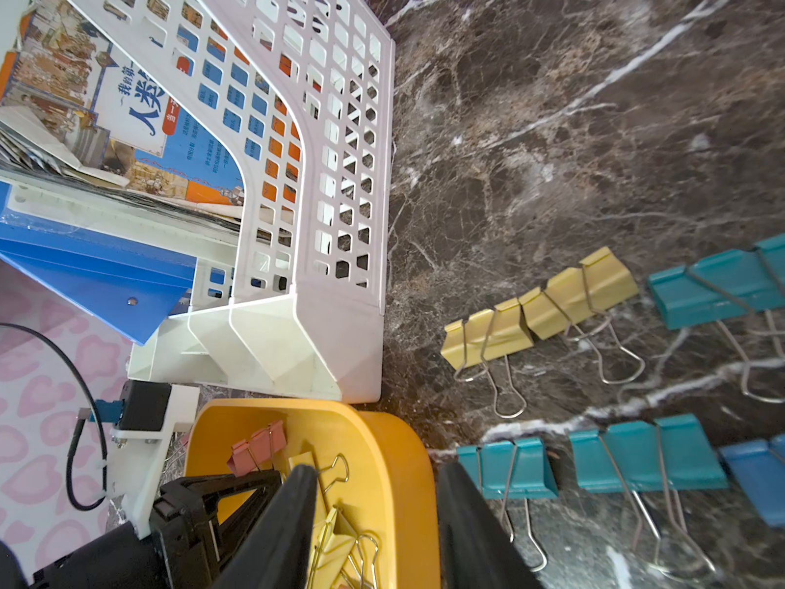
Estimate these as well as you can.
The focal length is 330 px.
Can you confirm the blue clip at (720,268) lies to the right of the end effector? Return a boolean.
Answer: True
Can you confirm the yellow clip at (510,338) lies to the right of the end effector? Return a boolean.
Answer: True
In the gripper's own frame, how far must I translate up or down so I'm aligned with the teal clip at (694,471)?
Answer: The gripper should go 2.8 centimeters down.
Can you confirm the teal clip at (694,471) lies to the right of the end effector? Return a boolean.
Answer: True
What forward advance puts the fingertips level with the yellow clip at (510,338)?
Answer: Still 9.6 centimeters.
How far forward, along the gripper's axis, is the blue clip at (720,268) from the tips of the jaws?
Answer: Around 7.0 centimeters to go.
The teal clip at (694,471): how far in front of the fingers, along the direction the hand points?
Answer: 2.6 centimeters forward.
